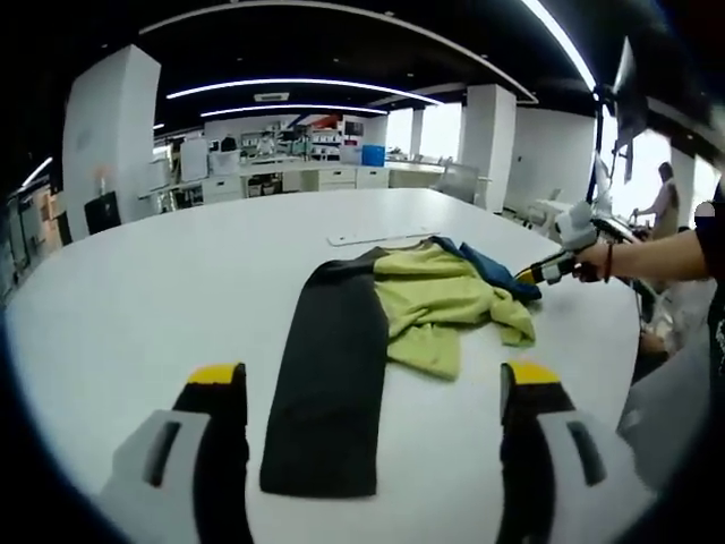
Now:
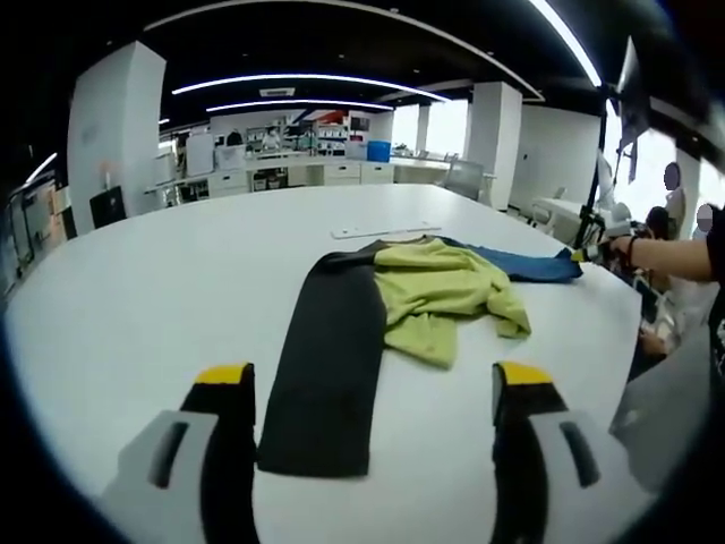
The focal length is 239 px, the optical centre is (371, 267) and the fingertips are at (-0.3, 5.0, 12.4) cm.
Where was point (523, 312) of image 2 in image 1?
[528, 319]
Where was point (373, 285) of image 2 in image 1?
[373, 294]
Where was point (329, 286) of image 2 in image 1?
[327, 296]
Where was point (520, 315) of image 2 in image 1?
[524, 323]
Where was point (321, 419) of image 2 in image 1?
[324, 438]
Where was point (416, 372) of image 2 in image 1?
[420, 385]
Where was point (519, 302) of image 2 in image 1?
[522, 309]
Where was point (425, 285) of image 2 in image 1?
[426, 293]
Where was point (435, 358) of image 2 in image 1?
[439, 370]
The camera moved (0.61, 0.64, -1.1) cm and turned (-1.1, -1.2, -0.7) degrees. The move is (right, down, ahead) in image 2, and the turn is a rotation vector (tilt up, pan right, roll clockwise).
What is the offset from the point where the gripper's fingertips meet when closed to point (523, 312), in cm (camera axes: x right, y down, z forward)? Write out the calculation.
In image 1: (528, 319)
Lens distortion: too large to triangulate
Estimated depth ≈ 26.9 cm
Right of the camera ≈ 20.4 cm
Down from the camera ≈ 6.0 cm
From the fingertips = (right, down, depth) − fingertips = (20.4, 6.0, 26.9) − (-0.3, 5.0, 12.4) = (20.7, 1.0, 14.5) cm
Would closing now pinch that exact spot? no
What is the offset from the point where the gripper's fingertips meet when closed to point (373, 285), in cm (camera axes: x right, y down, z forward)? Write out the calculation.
In image 1: (373, 294)
Lens distortion: small
Corrected for the turn = (373, 294) rotated by (1.1, 1.2, 0.7) degrees = (378, 289)
Shift in x = 378 − 373 = 5 px, too small to triangulate
Estimated depth ≈ 34.3 cm
Right of the camera = (x − centre x) × depth / focal length = (373 − 371) × 34.3 / 239 = 0.3 cm
Down from the camera = (y − centre y) × depth / focal length = (285 − 267) × 34.3 / 239 = 2.6 cm
From the fingertips = (right, down, depth) − fingertips = (0.3, 2.6, 34.3) − (-0.3, 5.0, 12.4) = (0.6, -2.4, 21.9) cm
Would closing now pinch that exact spot? no
